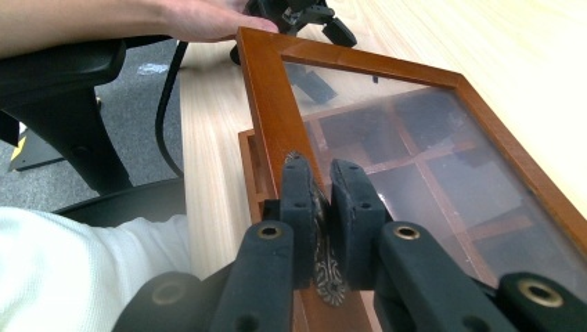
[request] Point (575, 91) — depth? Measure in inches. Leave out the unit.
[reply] 12.2
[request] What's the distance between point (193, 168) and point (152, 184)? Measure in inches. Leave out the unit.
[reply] 7.8
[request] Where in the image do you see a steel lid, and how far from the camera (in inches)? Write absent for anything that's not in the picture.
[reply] absent
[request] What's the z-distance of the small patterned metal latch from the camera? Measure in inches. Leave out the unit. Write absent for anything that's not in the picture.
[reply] 3.7
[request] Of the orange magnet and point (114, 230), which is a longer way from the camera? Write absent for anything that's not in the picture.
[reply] absent
